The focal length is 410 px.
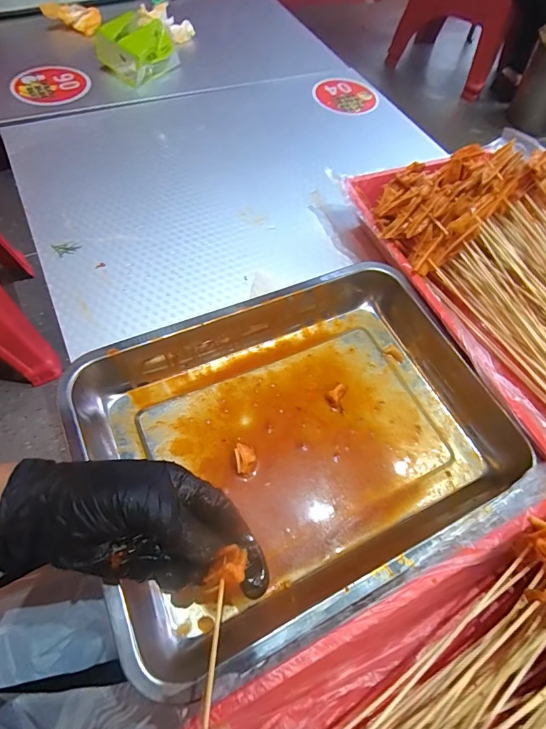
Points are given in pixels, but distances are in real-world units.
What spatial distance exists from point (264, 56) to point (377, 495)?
0.896m

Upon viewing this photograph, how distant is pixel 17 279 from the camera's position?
1.159m

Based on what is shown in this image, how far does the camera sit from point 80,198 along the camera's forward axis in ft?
1.695

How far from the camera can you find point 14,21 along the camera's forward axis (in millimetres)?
745

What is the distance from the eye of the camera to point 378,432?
390mm

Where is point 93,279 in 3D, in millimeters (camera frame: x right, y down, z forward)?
(-201, -95, 457)

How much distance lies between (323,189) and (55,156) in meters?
0.370

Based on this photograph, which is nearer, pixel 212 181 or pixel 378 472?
pixel 378 472

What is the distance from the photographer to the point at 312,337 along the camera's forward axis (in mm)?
439

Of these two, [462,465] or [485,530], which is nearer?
[485,530]

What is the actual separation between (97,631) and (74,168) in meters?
0.541

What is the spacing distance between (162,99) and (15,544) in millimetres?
666

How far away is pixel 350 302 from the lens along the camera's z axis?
44.8cm

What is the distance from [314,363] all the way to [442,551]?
0.202 meters

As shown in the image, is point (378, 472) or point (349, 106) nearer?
point (378, 472)

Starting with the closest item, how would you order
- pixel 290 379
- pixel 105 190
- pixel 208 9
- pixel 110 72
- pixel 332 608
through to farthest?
pixel 332 608 < pixel 290 379 < pixel 105 190 < pixel 110 72 < pixel 208 9

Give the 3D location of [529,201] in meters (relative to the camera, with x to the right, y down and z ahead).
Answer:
(0.281, -0.179, 0.441)

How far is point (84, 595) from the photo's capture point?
0.384m

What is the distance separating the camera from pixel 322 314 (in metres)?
0.441

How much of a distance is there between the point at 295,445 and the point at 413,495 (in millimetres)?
112

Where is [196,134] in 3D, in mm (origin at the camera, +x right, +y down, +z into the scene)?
(-115, -347, 610)

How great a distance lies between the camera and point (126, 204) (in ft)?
1.688

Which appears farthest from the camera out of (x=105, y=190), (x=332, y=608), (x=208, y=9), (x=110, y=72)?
(x=208, y=9)
